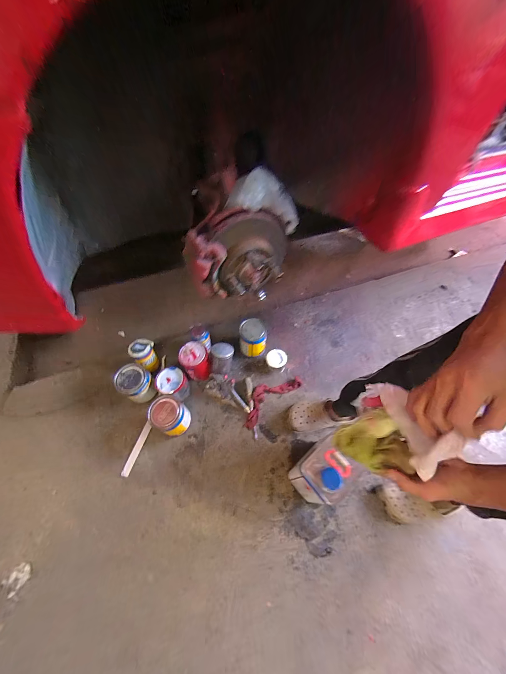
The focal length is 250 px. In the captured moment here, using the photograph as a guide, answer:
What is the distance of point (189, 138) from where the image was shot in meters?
0.42

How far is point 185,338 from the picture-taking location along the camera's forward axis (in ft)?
3.71

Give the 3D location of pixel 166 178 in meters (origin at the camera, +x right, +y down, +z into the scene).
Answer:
(-0.187, -0.343, 0.530)

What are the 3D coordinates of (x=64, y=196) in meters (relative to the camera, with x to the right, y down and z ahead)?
(-0.404, -0.301, 0.526)

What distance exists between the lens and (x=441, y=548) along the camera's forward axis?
711 millimetres

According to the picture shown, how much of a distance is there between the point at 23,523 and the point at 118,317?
851 mm

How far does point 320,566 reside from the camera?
685 millimetres

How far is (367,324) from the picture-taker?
3.845 feet

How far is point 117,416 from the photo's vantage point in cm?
90.7

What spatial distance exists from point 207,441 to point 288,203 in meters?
0.77

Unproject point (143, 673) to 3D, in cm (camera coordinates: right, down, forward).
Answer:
(-25.0, 77.2, 56.2)

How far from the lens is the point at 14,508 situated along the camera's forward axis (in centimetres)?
75.6

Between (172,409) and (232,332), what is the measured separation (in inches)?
19.30

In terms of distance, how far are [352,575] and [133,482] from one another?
69.5cm

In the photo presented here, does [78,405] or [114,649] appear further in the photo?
[78,405]

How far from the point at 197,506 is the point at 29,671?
0.47 metres

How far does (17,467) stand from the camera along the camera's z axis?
0.81 m

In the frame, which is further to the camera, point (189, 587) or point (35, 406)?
point (35, 406)

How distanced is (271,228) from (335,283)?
3.664 feet

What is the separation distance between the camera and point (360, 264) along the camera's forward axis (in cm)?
163.8

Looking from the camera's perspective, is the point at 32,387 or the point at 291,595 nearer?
the point at 291,595
